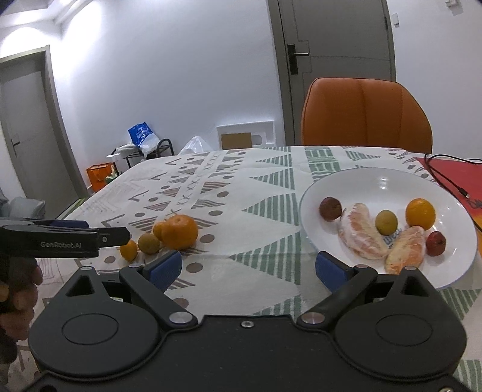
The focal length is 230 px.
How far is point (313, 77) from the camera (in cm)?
140.1
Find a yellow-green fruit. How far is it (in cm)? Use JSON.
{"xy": [386, 222], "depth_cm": 20.8}
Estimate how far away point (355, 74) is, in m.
1.306
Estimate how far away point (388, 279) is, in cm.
7.6
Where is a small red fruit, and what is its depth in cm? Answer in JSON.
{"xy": [436, 243], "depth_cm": 16.4}
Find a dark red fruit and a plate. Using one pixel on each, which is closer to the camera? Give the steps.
Dark red fruit: at (330, 208), depth ≈ 23.8 cm
Plate: at (386, 181), depth ≈ 26.6 cm
Comparison: 23.8 < 26.6
Closer: dark red fruit
